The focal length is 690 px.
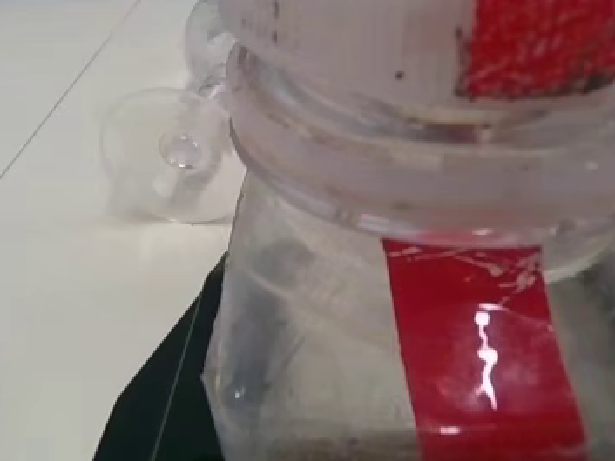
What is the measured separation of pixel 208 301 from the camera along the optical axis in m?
0.075

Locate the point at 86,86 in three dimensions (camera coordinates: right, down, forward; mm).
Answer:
(-148, -97, 467)

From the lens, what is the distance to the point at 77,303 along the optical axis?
300 millimetres

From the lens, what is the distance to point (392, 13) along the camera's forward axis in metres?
0.063

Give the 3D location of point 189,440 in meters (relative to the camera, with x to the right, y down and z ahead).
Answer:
(-0.011, 0.019, 0.064)

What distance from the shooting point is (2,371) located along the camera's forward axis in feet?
0.896

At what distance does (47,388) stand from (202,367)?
0.217 m

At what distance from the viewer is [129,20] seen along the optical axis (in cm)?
56.0

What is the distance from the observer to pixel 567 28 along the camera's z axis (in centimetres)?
6.2

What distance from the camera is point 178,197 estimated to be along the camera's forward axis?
0.350 metres

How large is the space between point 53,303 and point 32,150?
0.136 m

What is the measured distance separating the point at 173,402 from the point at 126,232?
27.8cm

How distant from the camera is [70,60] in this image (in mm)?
504

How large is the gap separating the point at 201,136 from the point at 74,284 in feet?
0.362

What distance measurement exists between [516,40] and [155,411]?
49 mm

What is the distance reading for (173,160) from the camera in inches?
14.62

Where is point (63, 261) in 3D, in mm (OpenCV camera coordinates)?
(-110, 14, 322)
